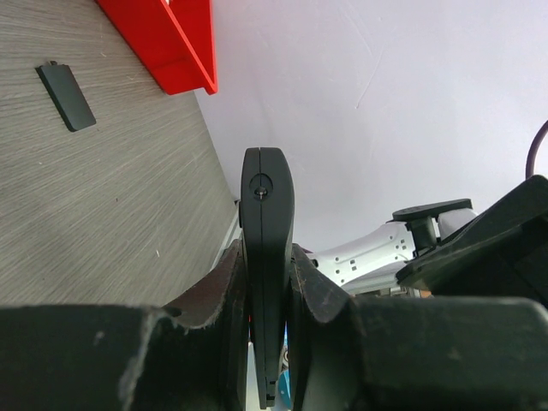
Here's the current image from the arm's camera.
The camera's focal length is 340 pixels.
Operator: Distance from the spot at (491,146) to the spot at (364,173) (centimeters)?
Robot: 27.2 cm
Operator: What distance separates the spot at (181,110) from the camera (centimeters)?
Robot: 56.7 cm
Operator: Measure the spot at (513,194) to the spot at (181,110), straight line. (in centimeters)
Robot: 49.8 cm
